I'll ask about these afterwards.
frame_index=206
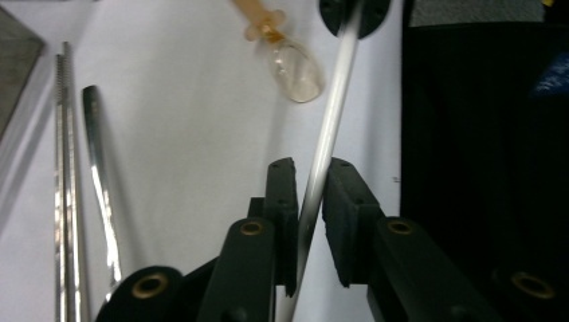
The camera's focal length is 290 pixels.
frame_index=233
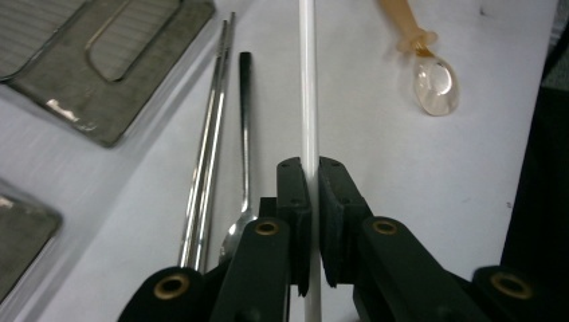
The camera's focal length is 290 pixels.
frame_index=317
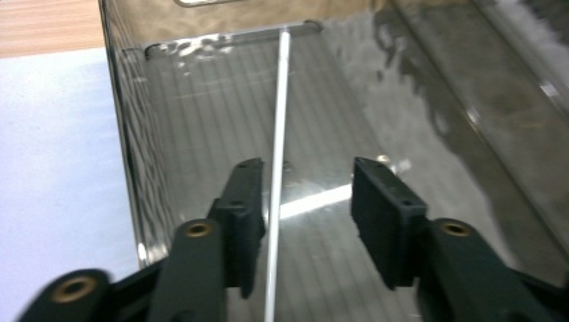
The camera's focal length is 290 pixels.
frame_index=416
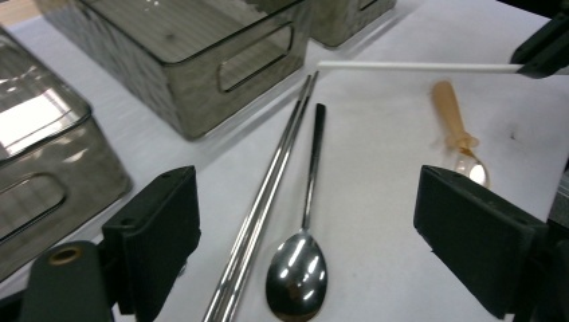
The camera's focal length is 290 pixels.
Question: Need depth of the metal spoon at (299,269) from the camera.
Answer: 17.5cm

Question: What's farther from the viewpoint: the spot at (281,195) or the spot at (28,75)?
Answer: the spot at (28,75)

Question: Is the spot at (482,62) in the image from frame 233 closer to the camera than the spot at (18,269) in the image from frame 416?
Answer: no

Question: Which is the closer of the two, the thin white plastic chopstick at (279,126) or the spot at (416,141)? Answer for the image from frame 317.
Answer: the spot at (416,141)

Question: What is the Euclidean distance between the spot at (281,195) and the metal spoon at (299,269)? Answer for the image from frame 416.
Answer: 5.8cm

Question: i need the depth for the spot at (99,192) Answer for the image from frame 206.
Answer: 16.7cm

